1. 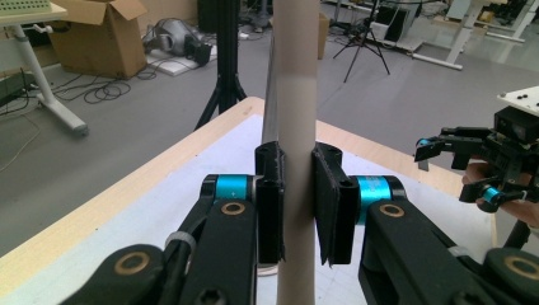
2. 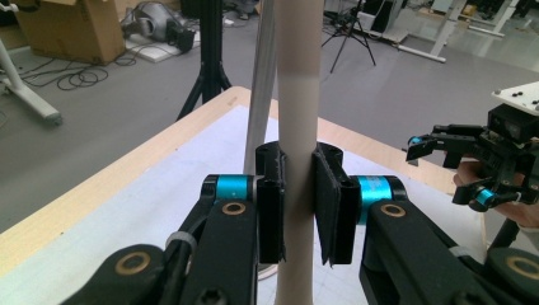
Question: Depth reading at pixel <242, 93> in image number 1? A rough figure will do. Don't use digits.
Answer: Five feet.

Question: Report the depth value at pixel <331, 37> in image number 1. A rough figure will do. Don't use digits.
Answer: Eleven feet.

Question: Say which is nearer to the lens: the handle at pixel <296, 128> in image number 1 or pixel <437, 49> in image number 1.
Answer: The handle at pixel <296, 128> in image number 1.

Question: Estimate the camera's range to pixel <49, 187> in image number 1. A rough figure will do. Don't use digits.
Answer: Four feet.

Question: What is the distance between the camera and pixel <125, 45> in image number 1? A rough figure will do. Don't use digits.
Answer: Six feet.

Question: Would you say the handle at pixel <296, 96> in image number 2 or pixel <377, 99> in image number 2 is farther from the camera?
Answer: Pixel <377, 99> in image number 2.

